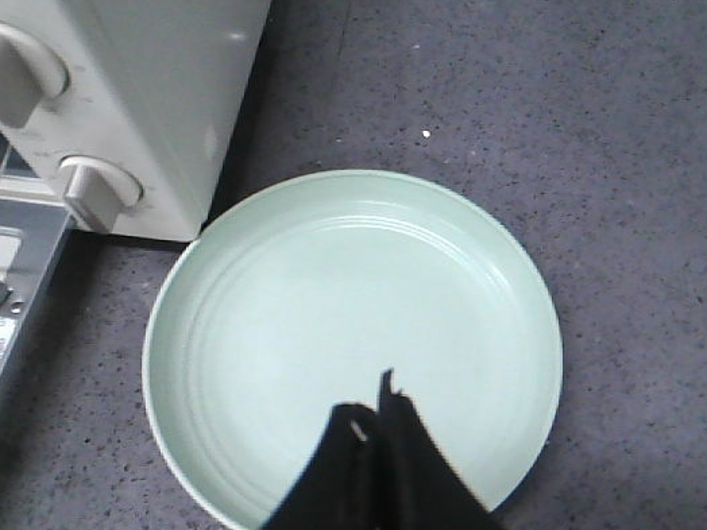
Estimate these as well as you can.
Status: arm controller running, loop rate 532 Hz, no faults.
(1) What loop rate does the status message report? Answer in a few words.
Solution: 532 Hz
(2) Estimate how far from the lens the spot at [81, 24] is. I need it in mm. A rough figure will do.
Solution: ~219 millimetres
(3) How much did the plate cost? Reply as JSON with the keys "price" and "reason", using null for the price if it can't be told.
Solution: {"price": null, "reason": "The photo doesn't show what the plate cost."}
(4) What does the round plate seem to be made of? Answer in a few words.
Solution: Plastic or glazed ceramic
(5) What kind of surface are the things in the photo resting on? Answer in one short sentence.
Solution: They are on a dark, speckled surface that looks like a countertop.
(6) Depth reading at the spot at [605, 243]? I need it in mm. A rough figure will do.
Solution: ~362 millimetres
